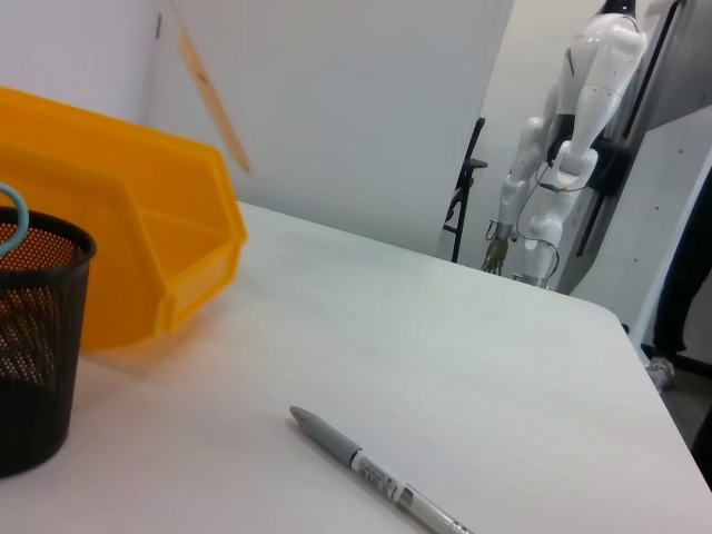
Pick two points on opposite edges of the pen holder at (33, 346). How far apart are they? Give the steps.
True span ≈ 12.0 cm
Edge pixels: (47, 215), (47, 460)
Span in pixels = 460 − 215 = 245 px
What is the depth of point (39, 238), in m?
0.345
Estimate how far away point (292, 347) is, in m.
0.504
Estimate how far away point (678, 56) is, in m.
1.832
